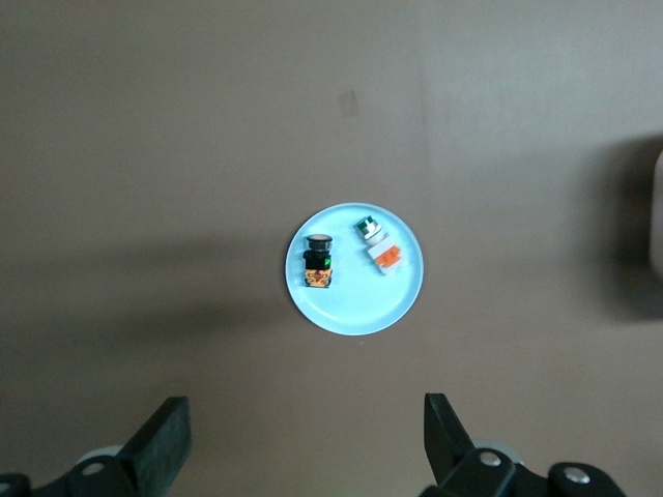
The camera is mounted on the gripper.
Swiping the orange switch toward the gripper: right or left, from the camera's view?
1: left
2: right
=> 1
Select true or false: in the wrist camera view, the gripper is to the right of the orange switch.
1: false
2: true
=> 1
